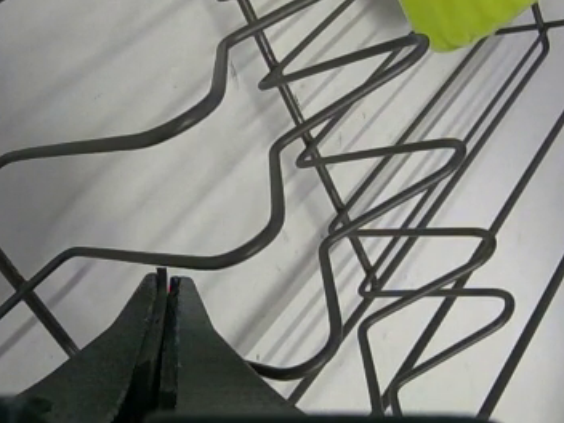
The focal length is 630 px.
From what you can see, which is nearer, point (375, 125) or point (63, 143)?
point (63, 143)

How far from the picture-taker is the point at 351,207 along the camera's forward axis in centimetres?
28.2

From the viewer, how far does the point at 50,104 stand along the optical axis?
0.573ft

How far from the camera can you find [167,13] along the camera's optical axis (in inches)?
7.99

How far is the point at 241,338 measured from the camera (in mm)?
237

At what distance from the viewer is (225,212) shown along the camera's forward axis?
227 millimetres

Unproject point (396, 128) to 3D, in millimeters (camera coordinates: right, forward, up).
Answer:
(52, 303, 39)

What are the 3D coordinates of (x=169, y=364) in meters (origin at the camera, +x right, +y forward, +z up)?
(-0.017, 0.090, -0.022)

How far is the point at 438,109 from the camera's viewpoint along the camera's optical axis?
12.91 inches

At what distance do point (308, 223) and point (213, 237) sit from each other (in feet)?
0.169

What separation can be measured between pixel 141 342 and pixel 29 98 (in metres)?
0.102

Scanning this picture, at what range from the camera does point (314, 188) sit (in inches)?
10.37

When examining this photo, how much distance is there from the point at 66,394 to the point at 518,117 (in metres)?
0.367

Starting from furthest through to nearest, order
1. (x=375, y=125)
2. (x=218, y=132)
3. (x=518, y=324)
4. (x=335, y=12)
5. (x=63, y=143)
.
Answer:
(x=518, y=324) → (x=375, y=125) → (x=335, y=12) → (x=218, y=132) → (x=63, y=143)

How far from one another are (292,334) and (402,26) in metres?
0.152

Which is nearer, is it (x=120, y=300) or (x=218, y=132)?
(x=120, y=300)

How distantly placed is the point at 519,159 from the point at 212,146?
24.4 centimetres

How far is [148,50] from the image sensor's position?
7.81 inches

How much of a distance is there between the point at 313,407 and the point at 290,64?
0.469 feet

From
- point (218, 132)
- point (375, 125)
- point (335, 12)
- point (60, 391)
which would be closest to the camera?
point (60, 391)

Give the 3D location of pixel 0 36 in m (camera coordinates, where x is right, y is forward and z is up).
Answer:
(-0.077, 0.162, 0.048)

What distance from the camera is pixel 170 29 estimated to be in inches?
8.05

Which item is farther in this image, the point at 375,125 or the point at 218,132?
the point at 375,125
